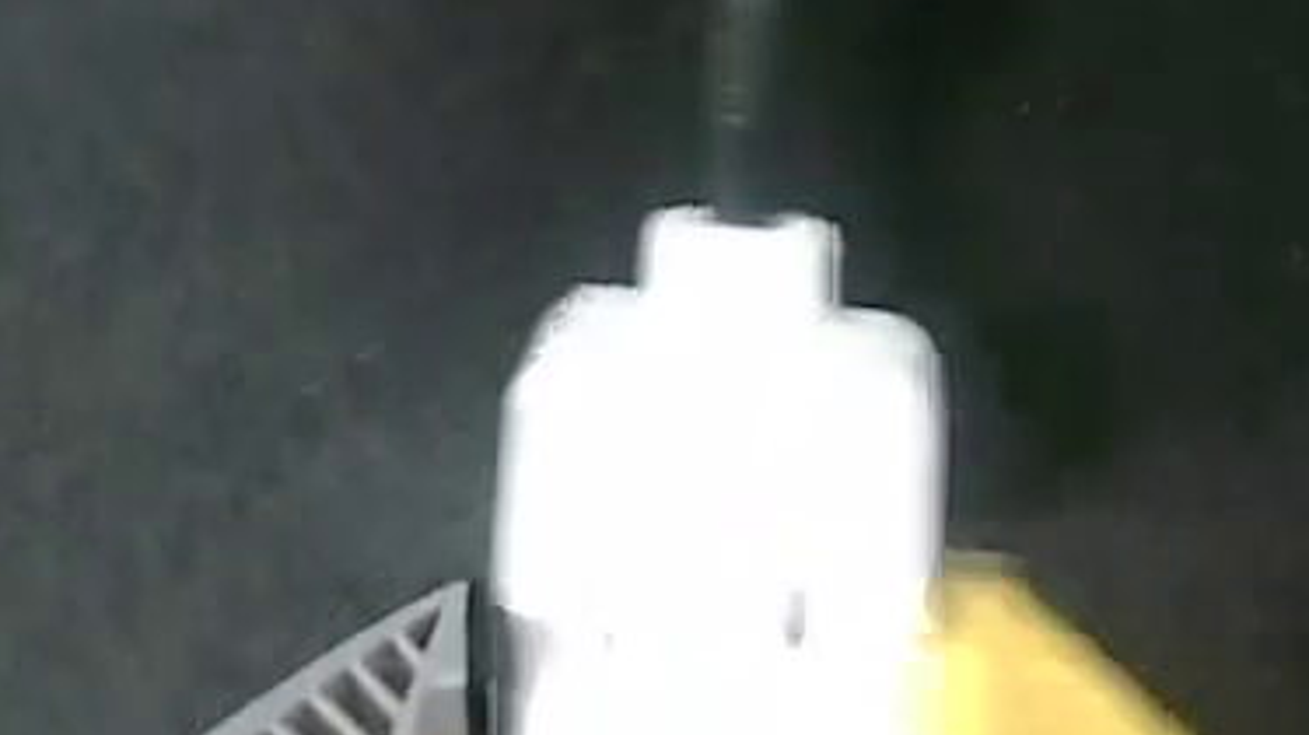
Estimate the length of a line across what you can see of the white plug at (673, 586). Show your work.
Real size ~ 3.2 cm
Opposite edges: (495, 572), (924, 608)
Size in pixels = sqrt((924 - 495)**2 + (608 - 572)**2) = 431 px
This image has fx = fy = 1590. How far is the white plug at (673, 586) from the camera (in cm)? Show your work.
Depth = focal length * real size / size in pixels = 1590 * 3.2 / 431 = 11.8 cm
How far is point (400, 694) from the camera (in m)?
0.115
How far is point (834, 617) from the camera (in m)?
0.115
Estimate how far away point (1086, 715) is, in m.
0.110
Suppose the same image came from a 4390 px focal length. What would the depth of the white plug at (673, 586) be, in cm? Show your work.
Depth = focal length * real size / size in pixels = 4390 * 3.2 / 431 = 32.6 cm
